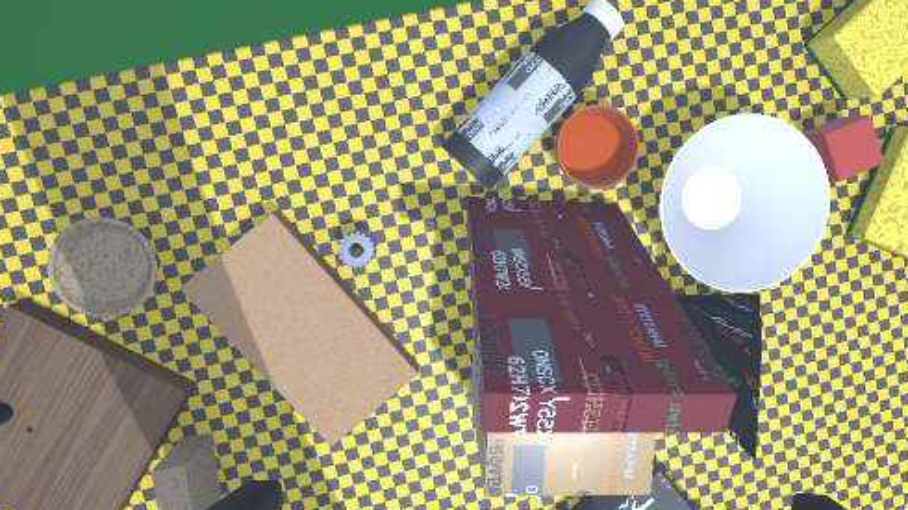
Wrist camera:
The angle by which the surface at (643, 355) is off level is 71°.
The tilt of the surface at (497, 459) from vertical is 89°.
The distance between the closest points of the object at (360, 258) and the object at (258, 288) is 13 millimetres.
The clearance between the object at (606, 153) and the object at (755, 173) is 25 millimetres.
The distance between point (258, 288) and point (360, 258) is 73 millimetres.
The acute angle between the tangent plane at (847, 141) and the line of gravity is 90°.
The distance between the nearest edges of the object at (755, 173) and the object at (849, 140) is 29 millimetres.
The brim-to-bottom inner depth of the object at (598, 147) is 29 millimetres.
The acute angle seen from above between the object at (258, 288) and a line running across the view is 50°.
